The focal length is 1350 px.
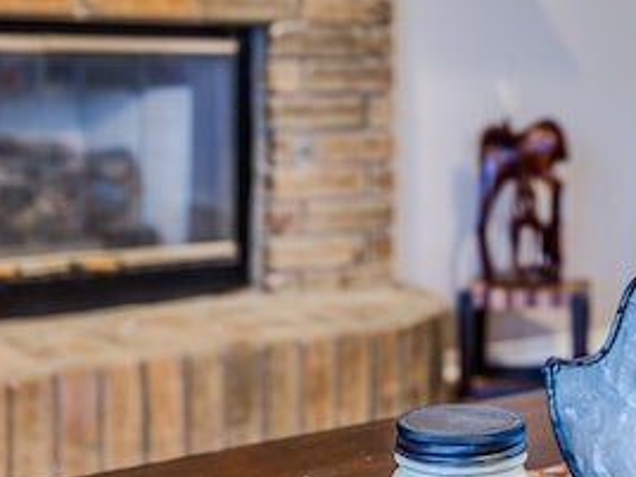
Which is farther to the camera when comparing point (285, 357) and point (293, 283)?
point (293, 283)

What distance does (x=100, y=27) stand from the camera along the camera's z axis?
9.00 feet

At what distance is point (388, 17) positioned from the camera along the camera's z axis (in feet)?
9.80

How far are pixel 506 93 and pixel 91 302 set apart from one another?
40.8 inches

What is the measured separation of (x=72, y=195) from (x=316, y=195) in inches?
20.0

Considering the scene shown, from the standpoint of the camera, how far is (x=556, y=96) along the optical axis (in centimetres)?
326

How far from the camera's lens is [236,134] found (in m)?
2.93

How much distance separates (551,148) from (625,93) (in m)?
0.58

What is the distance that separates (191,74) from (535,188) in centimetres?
87

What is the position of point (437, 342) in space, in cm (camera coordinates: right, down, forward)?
(24, 21, 274)

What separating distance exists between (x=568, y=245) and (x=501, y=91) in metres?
0.46

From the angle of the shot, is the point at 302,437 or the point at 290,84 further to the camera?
the point at 290,84

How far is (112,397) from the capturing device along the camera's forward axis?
2335 millimetres

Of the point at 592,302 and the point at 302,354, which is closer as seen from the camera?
the point at 302,354

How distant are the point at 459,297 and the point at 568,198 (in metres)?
0.56

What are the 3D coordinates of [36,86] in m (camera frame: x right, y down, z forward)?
(-0.55, -0.30, 2.72)

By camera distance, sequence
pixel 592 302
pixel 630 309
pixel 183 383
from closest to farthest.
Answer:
pixel 630 309 < pixel 183 383 < pixel 592 302

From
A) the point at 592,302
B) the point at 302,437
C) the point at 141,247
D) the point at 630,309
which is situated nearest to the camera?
the point at 630,309

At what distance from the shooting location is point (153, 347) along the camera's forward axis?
242 centimetres

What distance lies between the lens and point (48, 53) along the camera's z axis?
8.88ft

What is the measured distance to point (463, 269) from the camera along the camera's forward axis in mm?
3163

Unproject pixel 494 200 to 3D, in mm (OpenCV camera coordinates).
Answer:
(389, -82, 2975)

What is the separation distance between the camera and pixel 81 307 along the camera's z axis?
2.76m
